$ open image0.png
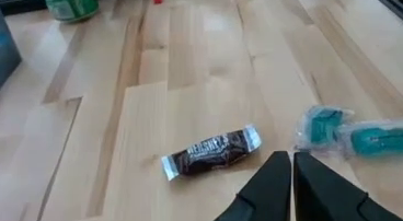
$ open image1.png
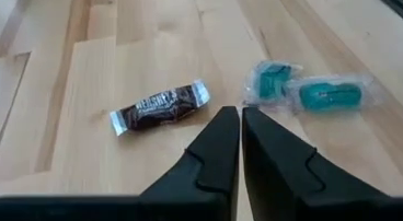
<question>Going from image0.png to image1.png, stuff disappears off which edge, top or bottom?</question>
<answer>top</answer>
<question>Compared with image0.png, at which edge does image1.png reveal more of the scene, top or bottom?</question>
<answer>bottom</answer>
